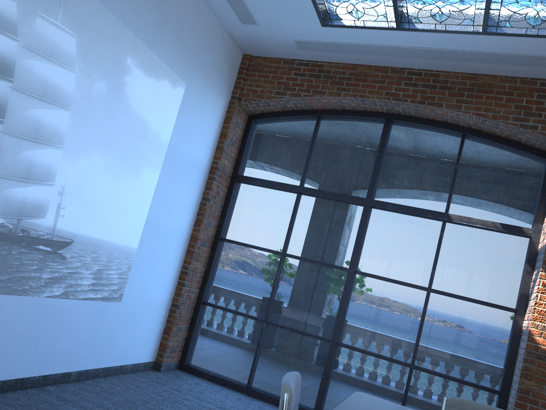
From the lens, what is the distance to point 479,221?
505cm

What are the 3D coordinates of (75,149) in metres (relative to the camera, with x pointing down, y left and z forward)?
(-0.60, 1.59, 3.80)

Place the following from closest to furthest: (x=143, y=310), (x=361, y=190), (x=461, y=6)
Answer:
(x=461, y=6), (x=143, y=310), (x=361, y=190)

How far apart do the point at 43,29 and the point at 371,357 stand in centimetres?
434

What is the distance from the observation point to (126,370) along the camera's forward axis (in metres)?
5.03

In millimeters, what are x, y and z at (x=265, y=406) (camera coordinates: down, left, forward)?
(2012, 85, 5210)

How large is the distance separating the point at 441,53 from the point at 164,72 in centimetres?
278

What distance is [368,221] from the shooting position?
551cm

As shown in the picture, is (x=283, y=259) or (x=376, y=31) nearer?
(x=376, y=31)

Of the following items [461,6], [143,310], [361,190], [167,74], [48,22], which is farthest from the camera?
[361,190]

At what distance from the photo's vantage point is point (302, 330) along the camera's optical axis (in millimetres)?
5511

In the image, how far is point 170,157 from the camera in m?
5.00

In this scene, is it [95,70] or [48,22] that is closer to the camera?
[48,22]

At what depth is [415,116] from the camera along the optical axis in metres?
5.46

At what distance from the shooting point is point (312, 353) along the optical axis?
5.42 meters

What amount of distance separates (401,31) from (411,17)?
9.5 inches

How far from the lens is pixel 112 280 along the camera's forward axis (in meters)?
4.53

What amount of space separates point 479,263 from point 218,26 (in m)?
3.87

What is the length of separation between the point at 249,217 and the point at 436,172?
2302 mm

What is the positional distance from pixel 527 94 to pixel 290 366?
12.6 feet

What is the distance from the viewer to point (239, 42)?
18.7 ft

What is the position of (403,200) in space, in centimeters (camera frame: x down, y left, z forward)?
(-26, -150, 542)

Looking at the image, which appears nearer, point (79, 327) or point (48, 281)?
point (48, 281)
